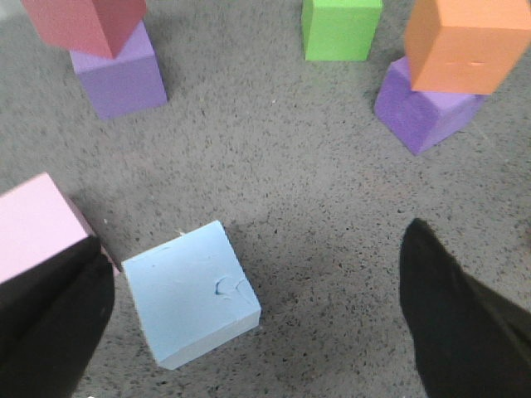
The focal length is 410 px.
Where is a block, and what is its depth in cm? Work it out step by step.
Location: (196, 302)
Opposite edges: (140, 319), (242, 272)
Span in the image = sqrt((242 - 140)**2 + (319 - 272)**2) = 112 px
Real span ~ 6.1 cm
Depth = focal length * real span / span in the image = 410 * 6.1 / 112 = 22.3 cm
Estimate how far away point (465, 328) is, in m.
0.076
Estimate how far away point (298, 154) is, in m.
0.346
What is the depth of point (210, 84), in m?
0.382
